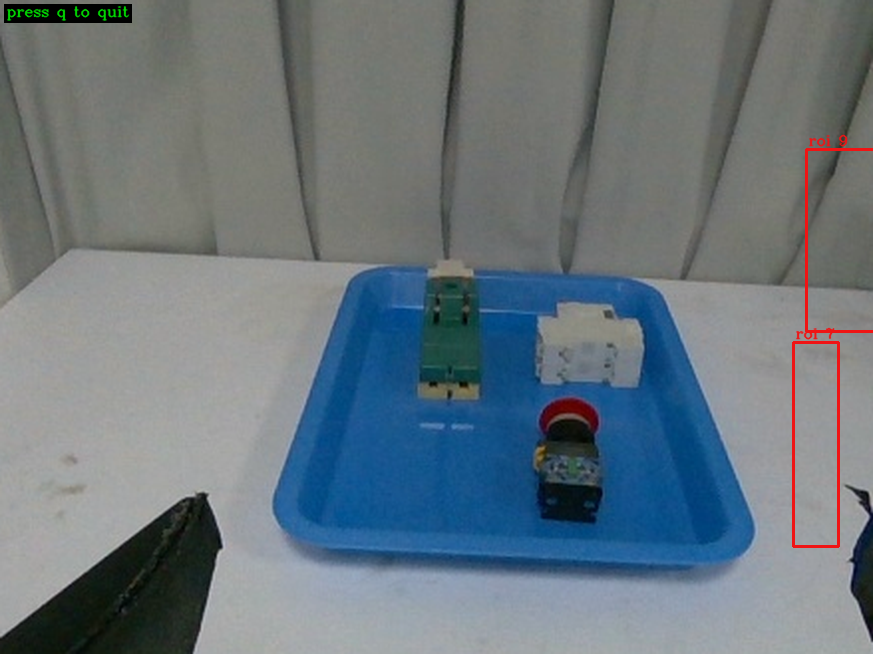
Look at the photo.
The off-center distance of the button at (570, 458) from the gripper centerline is 59 mm right.
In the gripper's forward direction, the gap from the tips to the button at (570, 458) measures 288 mm.
